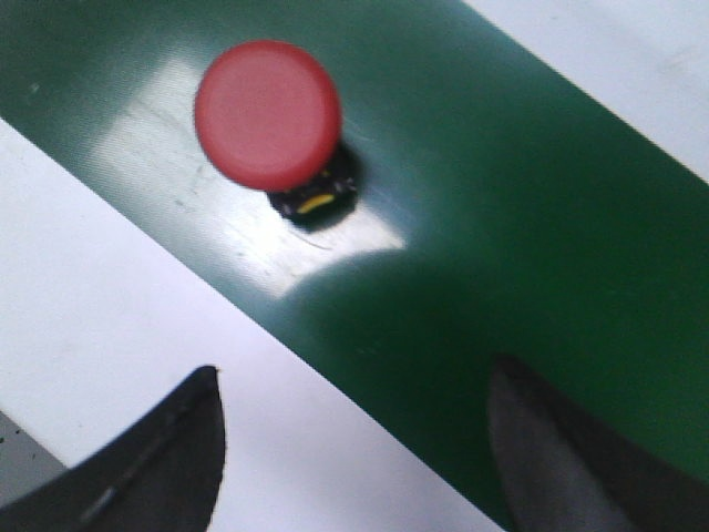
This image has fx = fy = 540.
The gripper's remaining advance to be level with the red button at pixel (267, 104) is 0.023 metres.
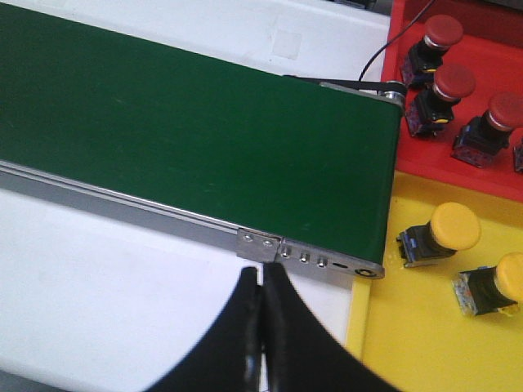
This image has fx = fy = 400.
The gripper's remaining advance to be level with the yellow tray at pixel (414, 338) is 0.179 metres.
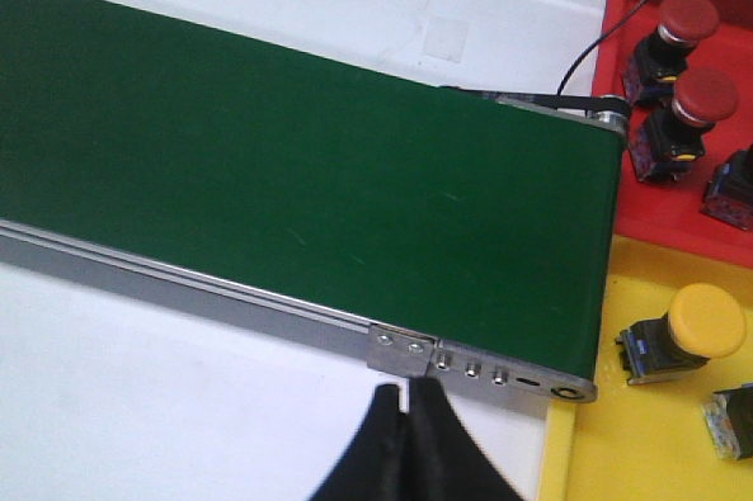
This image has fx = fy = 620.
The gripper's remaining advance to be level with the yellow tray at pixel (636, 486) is 0.182 metres.
